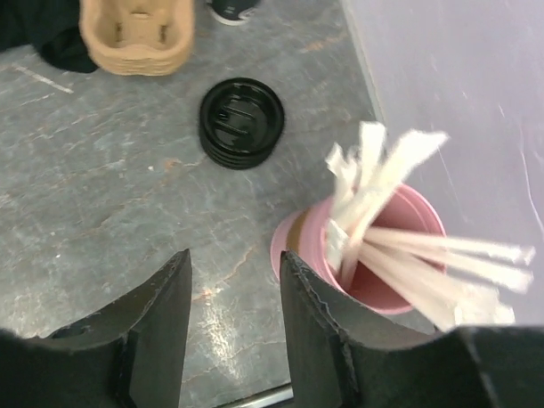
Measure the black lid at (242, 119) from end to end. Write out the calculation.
Real size ≈ 9.5 cm
Opposite edges: (242, 77), (242, 168)
Size in the image = 168 - 77 = 91 px
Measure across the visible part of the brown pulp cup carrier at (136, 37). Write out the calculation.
Real size ≈ 10.5 cm
Opposite edges: (82, 37), (193, 37)
Size in the image = 193 - 82 = 111 px
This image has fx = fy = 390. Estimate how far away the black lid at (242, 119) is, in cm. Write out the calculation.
Depth = focal length × real size / size in the image = 390 × 9.5 / 91 = 40.7 cm
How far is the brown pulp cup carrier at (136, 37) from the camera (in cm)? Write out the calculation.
Depth = focal length × real size / size in the image = 390 × 10.5 / 111 = 36.9 cm
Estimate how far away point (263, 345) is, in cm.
42.1
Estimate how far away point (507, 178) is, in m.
0.369
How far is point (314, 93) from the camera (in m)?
0.475
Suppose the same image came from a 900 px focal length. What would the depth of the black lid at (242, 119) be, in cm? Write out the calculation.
Depth = focal length × real size / size in the image = 900 × 9.5 / 91 = 94.0 cm
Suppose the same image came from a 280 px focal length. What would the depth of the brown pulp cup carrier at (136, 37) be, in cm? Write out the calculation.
Depth = focal length × real size / size in the image = 280 × 10.5 / 111 = 26.5 cm
